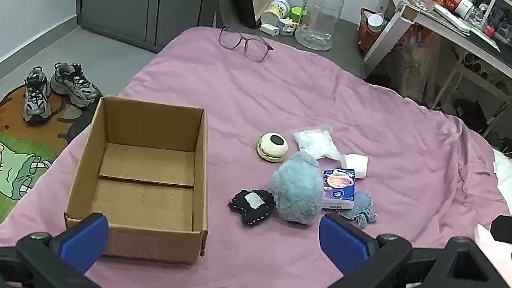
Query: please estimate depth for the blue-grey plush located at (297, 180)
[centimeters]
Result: 44.7 centimeters
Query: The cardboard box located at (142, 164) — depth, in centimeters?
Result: 51.0 centimeters
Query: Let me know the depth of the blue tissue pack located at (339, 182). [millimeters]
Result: 501 millimeters
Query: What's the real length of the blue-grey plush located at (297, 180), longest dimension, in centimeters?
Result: 10.0 centimeters
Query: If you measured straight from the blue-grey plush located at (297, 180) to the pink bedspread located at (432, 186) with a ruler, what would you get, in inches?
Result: 13.7 inches
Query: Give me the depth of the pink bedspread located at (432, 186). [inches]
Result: 22.2 inches
